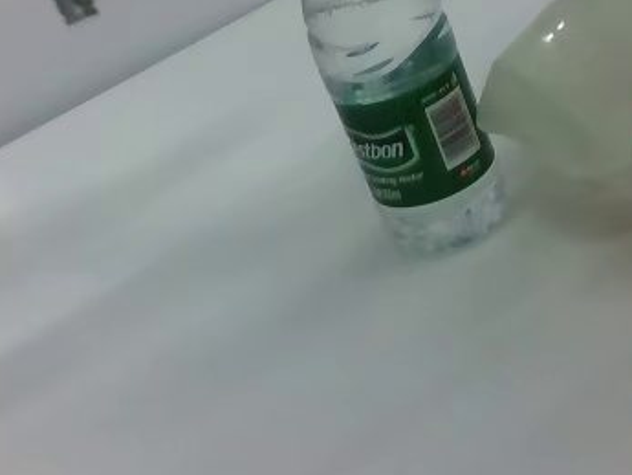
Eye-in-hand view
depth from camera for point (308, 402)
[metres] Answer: 0.444 m or so.
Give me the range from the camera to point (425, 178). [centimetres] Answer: It's 47.3 cm away.
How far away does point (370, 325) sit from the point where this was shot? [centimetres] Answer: Roughly 47.2 cm from the viewpoint.
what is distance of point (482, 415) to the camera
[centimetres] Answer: Looks like 39.8 cm.
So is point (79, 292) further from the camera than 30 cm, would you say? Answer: yes
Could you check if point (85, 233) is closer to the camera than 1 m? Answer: yes
